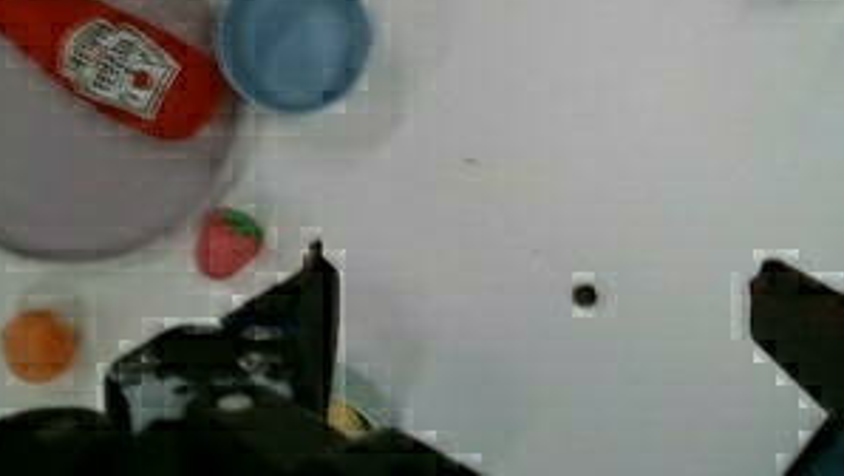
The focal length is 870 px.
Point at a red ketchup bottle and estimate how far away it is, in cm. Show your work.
Position in the image: (128, 69)
Endpoints: (56, 80), (95, 1)
Apparent span = sqrt((95 - 56)^2 + (80 - 1)^2) = 88 px
Actual span ≈ 5.9 cm
Distance = focal length * actual span / apparent span = 870 * 5.9 / 88 = 58.3 cm
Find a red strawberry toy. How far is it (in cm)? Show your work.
Position in the image: (230, 242)
Endpoints: (199, 267), (251, 215)
Apparent span = sqrt((251 - 199)^2 + (267 - 215)^2) = 74 px
Actual span ≈ 5.0 cm
Distance = focal length * actual span / apparent span = 870 * 5.0 / 74 = 58.8 cm
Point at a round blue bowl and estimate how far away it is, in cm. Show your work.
Position in the image: (293, 32)
Endpoints: (231, 6), (360, 70)
Apparent span = sqrt((360 - 231)^2 + (70 - 6)^2) = 144 px
Actual span ≈ 9.9 cm
Distance = focal length * actual span / apparent span = 870 * 9.9 / 144 = 59.8 cm
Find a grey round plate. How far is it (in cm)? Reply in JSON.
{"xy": [72, 188], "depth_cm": 62.2}
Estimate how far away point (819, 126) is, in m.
0.656
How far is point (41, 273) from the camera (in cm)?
62.2
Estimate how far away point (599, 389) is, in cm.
64.2
